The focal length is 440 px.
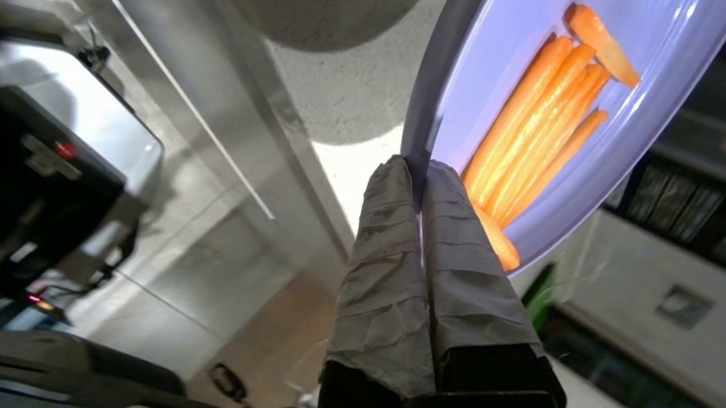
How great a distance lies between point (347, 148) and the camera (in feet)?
1.055

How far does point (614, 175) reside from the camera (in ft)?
0.746

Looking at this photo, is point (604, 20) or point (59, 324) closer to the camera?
point (604, 20)

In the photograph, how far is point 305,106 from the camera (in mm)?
273

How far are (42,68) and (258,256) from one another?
97.7cm

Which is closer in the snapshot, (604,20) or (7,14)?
(604,20)

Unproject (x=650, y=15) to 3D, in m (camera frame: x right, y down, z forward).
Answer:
(0.125, -0.082, 0.189)

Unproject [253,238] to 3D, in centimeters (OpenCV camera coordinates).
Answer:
(-37.4, 11.8, 153.1)

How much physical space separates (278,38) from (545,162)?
0.492ft

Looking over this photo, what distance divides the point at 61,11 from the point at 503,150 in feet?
3.136

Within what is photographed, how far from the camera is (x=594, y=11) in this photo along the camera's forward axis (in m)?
0.173

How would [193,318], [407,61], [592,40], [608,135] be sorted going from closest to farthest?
[592,40] → [608,135] → [407,61] → [193,318]

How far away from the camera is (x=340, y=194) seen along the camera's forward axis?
13.44 inches

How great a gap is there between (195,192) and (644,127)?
1223mm

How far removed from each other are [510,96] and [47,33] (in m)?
0.878

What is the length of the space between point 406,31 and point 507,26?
16.8cm

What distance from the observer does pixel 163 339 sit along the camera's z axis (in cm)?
145.6

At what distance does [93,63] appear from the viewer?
31.78 inches

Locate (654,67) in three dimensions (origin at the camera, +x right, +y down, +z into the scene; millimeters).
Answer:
(140, -66, 207)

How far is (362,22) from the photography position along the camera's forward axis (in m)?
0.270

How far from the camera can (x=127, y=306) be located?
1292mm

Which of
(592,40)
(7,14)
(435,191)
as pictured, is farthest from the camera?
(7,14)

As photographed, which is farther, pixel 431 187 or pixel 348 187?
pixel 348 187
